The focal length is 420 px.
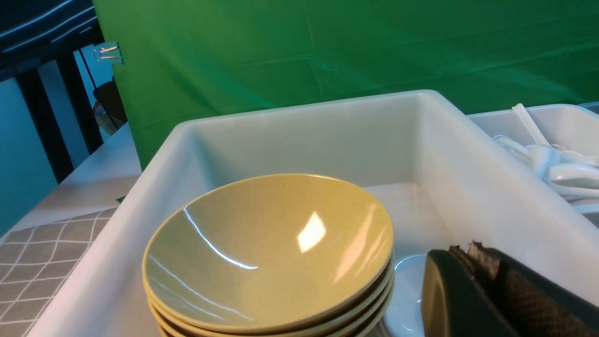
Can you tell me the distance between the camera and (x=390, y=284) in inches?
13.08

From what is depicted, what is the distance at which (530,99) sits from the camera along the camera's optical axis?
687mm

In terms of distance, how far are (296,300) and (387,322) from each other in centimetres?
8.3

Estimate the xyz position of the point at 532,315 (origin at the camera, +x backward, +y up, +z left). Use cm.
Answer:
(-8.6, -2.9, -4.7)

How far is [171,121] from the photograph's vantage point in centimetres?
70.0

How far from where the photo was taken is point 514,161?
1.387 feet

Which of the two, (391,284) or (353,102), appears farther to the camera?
(353,102)

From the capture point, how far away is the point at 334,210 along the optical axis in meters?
0.418

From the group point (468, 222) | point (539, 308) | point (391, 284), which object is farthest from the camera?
point (468, 222)

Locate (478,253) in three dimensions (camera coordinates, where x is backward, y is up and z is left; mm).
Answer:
(-110, -21, -46)

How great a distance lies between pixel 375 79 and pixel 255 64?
0.190m

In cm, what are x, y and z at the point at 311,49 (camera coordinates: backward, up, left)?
(-64.9, 19.1, -1.8)

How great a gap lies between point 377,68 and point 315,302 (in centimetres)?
42.0

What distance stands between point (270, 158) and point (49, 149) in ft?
1.487

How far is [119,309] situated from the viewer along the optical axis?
0.319 meters

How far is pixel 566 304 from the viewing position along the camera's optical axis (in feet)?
0.288

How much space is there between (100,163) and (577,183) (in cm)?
83.5

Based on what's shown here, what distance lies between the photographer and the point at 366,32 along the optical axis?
639mm

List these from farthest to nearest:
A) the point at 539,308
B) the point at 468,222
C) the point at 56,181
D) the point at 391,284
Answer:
the point at 56,181 → the point at 468,222 → the point at 391,284 → the point at 539,308

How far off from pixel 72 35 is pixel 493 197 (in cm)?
70.7

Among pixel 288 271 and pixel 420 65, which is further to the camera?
pixel 420 65

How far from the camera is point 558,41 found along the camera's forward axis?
2.123 feet

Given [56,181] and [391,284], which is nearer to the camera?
[391,284]
